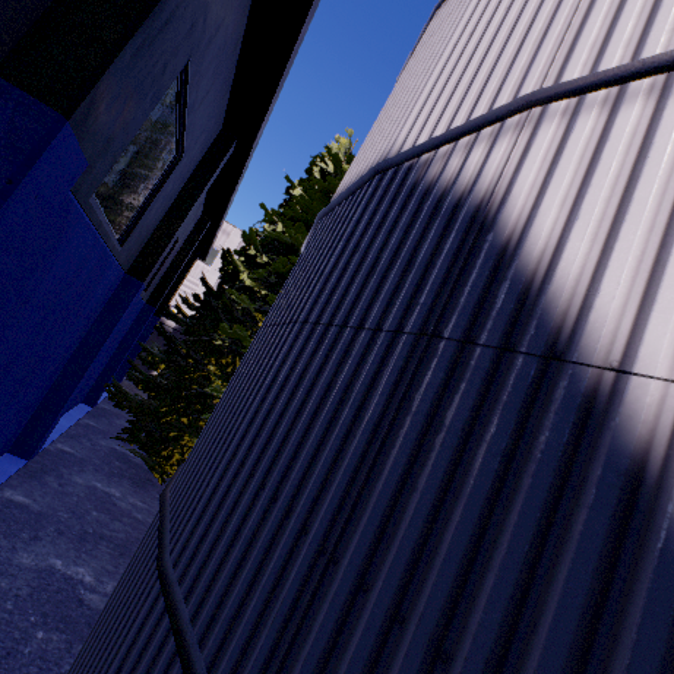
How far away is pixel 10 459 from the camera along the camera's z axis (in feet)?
38.1

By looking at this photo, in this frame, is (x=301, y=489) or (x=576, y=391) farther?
(x=301, y=489)

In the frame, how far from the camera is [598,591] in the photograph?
118 centimetres

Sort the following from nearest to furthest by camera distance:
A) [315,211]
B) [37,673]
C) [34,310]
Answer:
[37,673] < [34,310] < [315,211]

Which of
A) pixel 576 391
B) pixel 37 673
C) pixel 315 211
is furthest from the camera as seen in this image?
pixel 315 211

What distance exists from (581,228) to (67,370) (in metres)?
13.1

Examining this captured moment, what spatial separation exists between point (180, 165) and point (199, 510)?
9.96 metres

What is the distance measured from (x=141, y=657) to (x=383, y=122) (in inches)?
181

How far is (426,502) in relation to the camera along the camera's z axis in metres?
1.66

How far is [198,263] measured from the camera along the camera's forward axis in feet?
131

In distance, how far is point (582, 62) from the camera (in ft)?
6.96

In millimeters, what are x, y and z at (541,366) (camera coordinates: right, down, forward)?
(708, 97, 1572)

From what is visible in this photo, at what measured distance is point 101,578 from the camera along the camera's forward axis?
8598 mm

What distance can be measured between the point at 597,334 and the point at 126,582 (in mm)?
4009

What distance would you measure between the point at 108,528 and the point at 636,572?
37.8 feet

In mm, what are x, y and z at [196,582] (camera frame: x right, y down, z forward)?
(-733, 1295, 2637)

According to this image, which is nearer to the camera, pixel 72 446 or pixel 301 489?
pixel 301 489

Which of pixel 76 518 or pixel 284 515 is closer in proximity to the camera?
pixel 284 515

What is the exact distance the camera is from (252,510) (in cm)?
253

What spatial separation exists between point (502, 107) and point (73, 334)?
36.3 ft

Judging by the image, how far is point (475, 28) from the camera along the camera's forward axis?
11.2 ft

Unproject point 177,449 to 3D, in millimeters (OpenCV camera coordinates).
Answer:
(-4903, 3451, 15254)

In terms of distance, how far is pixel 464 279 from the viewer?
2.02 m
